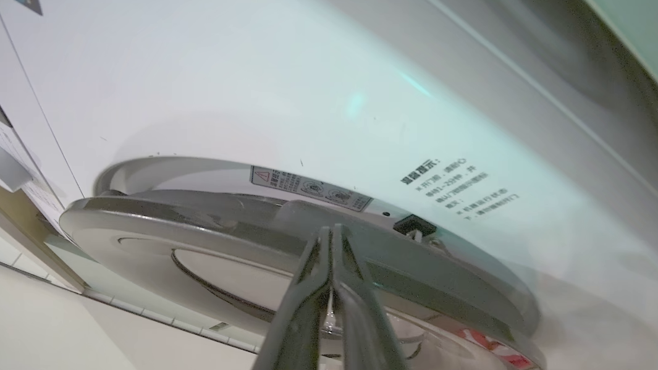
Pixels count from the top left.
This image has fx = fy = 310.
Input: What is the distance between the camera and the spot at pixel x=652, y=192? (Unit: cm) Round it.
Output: 12
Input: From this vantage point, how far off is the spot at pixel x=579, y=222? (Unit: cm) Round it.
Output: 13
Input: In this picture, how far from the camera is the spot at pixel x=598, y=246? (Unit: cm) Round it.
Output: 14
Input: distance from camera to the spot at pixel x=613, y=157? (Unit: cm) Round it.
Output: 11
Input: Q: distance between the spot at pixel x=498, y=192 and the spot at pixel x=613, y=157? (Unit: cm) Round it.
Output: 4
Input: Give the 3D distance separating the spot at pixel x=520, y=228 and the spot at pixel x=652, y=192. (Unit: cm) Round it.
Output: 5
